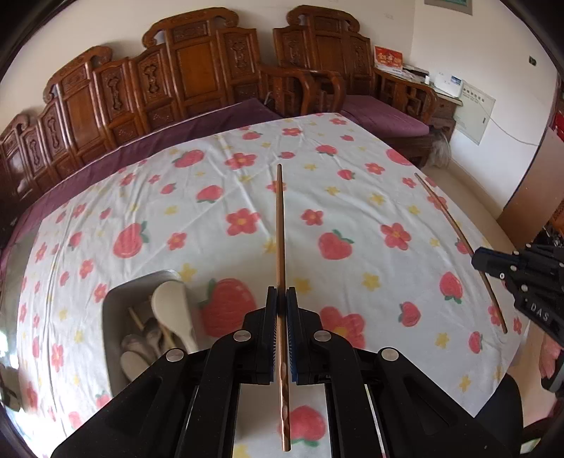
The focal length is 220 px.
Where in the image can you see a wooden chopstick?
(280, 229)

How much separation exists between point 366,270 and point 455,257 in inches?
7.17

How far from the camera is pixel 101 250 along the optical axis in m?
0.30

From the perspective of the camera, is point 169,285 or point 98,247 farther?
point 98,247

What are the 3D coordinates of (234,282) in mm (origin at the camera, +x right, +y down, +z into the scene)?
(-61, 55, 271)

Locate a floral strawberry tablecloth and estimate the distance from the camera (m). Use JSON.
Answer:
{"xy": [219, 197], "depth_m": 0.369}

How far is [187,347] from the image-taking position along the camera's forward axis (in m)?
0.20

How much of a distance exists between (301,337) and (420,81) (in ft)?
6.05

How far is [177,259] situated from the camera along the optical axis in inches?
11.53

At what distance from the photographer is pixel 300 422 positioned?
0.17 m

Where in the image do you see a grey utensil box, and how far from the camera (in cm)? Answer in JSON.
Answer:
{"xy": [113, 303], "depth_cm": 20.5}

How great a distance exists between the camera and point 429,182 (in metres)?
0.40

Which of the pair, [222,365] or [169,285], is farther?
[169,285]

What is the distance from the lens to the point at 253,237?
314mm

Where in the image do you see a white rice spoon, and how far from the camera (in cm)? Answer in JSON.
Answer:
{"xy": [175, 310], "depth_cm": 22.0}

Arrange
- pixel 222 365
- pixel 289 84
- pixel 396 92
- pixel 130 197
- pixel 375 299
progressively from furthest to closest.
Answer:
pixel 396 92
pixel 289 84
pixel 130 197
pixel 375 299
pixel 222 365

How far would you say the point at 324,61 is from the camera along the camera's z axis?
97.5cm

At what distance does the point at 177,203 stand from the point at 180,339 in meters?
0.25

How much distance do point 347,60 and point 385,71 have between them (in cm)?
29.7

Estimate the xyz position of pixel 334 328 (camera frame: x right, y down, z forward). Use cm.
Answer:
(6.1, 10.3, 23.2)

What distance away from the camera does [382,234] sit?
313 mm
